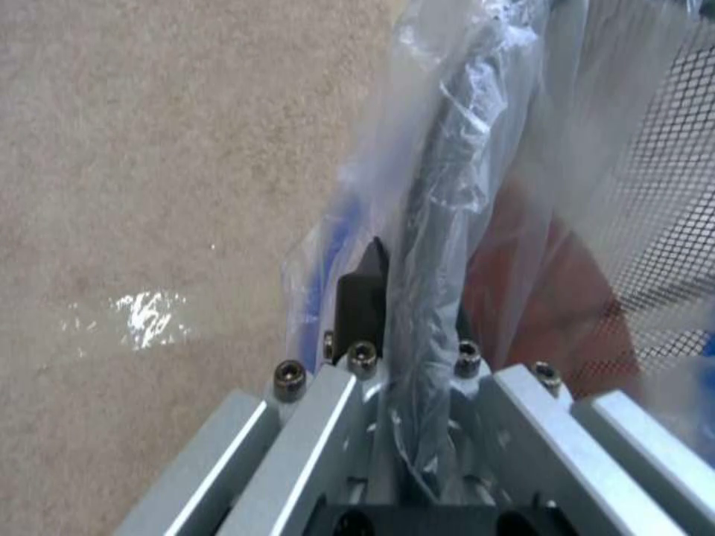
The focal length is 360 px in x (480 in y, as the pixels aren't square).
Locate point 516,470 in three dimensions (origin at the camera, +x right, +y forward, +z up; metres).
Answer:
(0.034, 0.076, -0.033)

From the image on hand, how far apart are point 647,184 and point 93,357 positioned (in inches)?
16.95

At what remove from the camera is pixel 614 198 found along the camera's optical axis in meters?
0.185

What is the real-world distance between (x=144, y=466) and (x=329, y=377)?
13.08 inches

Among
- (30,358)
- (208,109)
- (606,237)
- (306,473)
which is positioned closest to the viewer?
(306,473)

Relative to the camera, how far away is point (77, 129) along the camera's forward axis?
374 millimetres

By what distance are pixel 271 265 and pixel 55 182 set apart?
21.9 centimetres

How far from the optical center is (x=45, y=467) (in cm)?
31.0

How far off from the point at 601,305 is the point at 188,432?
34.9cm

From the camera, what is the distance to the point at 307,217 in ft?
1.408

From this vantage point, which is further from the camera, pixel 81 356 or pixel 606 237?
pixel 81 356

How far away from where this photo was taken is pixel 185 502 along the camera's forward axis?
62 millimetres

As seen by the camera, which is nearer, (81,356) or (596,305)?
(596,305)

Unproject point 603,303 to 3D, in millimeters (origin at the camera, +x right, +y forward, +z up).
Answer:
(143, 209, -16)

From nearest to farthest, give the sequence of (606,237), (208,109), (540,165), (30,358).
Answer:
(540,165) < (606,237) < (30,358) < (208,109)

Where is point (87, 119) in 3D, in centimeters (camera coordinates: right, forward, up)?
(-28.5, 37.9, 11.5)

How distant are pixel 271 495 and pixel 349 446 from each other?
25 mm

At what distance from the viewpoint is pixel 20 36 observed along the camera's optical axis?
377 millimetres

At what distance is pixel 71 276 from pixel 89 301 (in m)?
0.025

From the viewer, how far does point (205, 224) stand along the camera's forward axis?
39.3cm

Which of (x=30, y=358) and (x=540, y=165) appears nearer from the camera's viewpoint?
(x=540, y=165)

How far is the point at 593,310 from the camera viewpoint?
0.697 ft

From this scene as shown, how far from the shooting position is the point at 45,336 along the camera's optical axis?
328 millimetres
